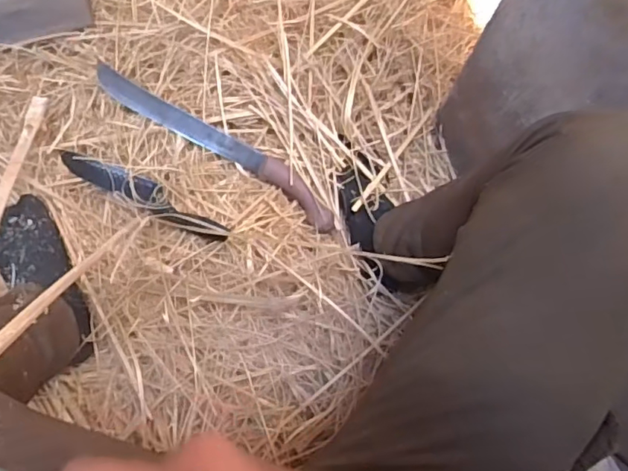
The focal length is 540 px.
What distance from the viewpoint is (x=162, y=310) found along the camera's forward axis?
2.382ft

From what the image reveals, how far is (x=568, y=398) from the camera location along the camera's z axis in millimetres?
417

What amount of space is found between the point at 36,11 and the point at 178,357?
0.536 m

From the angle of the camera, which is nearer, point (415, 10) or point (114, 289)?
point (114, 289)

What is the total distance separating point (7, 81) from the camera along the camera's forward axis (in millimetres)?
799

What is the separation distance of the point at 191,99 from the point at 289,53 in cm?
16.4

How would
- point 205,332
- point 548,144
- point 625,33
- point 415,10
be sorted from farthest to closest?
point 415,10 > point 205,332 > point 625,33 > point 548,144

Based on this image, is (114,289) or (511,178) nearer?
(511,178)

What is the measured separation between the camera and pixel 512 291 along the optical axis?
424mm

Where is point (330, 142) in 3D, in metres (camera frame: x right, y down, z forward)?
(0.023, -0.137, 0.808)

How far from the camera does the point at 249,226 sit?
755 mm

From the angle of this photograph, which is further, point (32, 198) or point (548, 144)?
point (32, 198)

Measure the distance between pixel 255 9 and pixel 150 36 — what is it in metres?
0.166

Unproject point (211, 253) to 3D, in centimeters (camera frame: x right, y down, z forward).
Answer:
(-14.3, 2.5, 74.4)

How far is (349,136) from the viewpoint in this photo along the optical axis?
2.643 ft

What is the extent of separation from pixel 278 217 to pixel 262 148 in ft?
0.381

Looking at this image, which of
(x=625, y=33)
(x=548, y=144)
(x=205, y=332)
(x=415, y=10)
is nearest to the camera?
(x=548, y=144)

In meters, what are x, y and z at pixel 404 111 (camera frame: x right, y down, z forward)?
(0.143, -0.197, 0.876)

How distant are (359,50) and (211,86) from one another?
23.8cm

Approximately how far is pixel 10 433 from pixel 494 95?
0.628 m

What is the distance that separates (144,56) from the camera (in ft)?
2.634

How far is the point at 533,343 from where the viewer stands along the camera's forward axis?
42.4cm

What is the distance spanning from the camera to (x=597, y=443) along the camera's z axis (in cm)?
41.1
